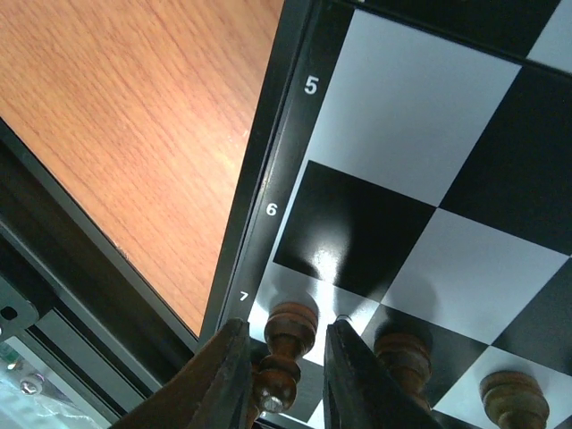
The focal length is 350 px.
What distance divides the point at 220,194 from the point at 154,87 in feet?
0.118

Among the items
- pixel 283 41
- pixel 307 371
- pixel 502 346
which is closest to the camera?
pixel 283 41

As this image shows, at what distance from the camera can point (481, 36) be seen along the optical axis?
0.064 metres

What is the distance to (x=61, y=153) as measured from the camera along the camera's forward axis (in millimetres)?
115

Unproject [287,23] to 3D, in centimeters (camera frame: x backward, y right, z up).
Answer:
(-7.0, 0.0, 3.8)

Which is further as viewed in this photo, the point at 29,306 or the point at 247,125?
the point at 29,306

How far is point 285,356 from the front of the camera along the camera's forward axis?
9.6 cm

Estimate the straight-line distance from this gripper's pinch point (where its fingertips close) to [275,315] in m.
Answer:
0.009

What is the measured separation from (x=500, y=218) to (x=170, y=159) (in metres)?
0.091

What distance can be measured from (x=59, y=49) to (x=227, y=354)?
0.096 m

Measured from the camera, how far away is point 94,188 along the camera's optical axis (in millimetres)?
119

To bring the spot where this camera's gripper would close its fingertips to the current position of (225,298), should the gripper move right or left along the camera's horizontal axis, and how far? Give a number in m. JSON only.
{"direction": "left", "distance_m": 0.020}

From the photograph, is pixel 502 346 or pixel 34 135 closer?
pixel 502 346

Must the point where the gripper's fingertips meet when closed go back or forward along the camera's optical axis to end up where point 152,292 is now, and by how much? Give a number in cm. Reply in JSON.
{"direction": "forward", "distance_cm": 7.4}

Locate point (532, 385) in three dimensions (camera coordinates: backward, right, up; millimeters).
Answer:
(-95, 67, -47)

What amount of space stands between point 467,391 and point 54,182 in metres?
0.176

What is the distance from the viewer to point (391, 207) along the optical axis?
0.082 metres

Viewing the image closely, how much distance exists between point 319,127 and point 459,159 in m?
0.031

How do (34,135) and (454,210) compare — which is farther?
(34,135)

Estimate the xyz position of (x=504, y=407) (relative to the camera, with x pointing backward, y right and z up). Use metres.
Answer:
(-0.091, 0.058, -0.051)

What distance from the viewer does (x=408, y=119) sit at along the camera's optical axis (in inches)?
2.86

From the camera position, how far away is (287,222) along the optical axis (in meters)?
0.090

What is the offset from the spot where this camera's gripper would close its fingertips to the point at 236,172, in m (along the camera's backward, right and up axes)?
(-0.010, -0.016, 0.046)

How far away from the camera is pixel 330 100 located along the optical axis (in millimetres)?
75

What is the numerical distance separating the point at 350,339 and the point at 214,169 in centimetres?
6.2

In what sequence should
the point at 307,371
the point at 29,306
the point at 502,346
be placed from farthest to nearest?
the point at 29,306
the point at 307,371
the point at 502,346

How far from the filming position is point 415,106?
0.071 metres
